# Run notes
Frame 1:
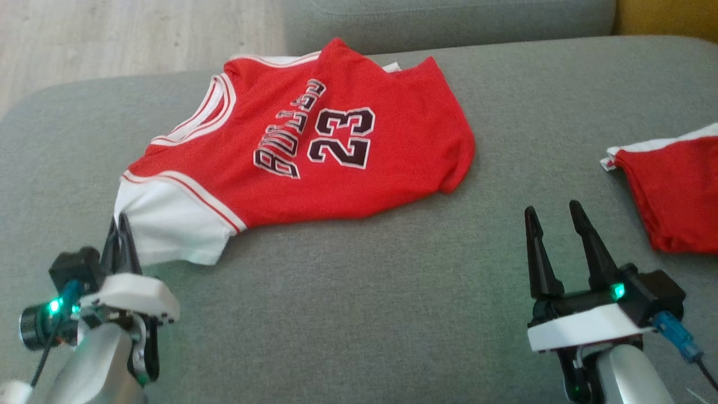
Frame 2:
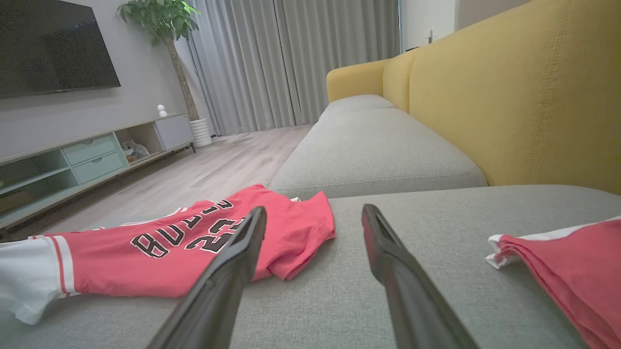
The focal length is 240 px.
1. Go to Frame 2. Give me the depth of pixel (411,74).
1350 mm.
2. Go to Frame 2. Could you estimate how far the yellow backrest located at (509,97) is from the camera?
488 mm.
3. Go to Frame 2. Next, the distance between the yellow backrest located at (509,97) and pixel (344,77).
2308 mm.
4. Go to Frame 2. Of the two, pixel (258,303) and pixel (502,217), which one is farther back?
Pixel (502,217).
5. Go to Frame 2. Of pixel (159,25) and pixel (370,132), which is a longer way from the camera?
Pixel (159,25).
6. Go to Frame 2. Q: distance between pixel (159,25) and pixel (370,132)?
3047 mm.
